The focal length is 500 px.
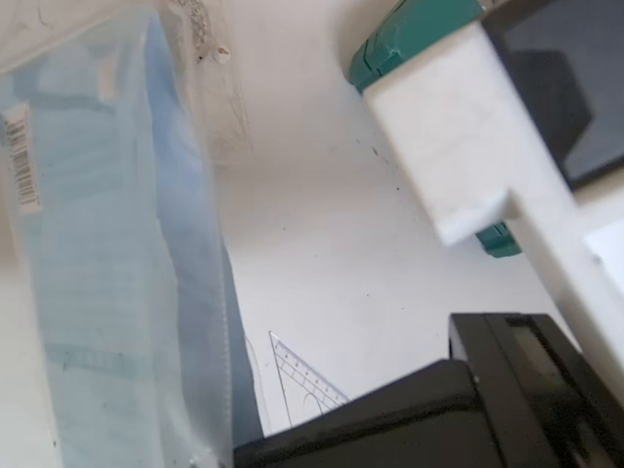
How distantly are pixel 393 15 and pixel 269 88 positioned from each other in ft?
0.503

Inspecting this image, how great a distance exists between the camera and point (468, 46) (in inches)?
3.72

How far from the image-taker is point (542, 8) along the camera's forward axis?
0.095m

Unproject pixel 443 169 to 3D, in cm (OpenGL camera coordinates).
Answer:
(2.3, 1.1, -9.7)

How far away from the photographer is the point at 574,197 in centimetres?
9.9

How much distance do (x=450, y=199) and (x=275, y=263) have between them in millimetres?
280

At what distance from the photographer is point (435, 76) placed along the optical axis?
0.095 metres

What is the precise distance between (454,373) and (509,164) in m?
0.066

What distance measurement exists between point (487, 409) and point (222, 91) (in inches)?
12.51

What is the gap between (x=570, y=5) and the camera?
0.312ft

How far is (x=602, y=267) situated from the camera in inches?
3.91

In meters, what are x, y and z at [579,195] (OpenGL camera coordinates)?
(0.047, 0.007, -0.099)

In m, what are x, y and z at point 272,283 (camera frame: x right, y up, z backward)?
(-0.032, -0.034, -0.363)

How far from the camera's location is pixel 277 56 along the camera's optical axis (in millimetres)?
436

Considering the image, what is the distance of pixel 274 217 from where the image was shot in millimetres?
382

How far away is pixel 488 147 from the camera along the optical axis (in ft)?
0.317
